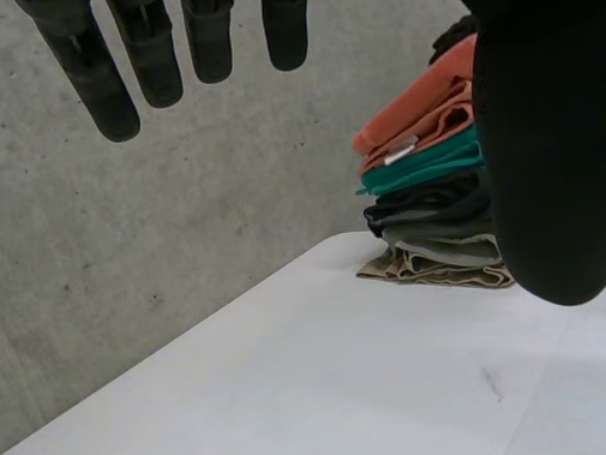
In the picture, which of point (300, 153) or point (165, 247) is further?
point (300, 153)

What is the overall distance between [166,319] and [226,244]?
0.172m

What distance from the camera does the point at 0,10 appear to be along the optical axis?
60.6 centimetres

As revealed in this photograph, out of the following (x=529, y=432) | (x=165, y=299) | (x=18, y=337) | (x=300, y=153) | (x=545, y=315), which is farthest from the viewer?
(x=300, y=153)

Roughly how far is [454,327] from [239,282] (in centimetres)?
44.2

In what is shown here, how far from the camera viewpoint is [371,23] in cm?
121.0

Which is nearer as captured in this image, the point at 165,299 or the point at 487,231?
the point at 487,231

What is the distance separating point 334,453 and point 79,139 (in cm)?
54.5

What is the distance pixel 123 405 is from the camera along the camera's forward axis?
23.53 inches

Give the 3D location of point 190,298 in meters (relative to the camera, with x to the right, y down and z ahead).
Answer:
(-0.189, 0.119, 0.789)

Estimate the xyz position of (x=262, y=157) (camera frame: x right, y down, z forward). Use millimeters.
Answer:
(-80, -136, 921)

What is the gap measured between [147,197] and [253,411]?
0.399 meters

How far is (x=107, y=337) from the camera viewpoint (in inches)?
27.00

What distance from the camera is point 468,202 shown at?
1.878 ft

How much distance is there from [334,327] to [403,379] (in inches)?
6.41

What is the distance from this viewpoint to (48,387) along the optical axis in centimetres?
62.4

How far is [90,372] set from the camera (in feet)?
2.182

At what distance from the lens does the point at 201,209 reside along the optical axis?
2.669ft

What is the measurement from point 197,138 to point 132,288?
27.8cm

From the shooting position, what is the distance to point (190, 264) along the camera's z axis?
2.599 feet

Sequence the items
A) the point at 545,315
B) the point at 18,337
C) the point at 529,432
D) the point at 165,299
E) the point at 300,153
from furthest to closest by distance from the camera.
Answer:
1. the point at 300,153
2. the point at 165,299
3. the point at 18,337
4. the point at 545,315
5. the point at 529,432

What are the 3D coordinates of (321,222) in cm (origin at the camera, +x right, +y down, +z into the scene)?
(3.9, -1.0, 103.2)

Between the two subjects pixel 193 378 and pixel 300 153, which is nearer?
pixel 193 378
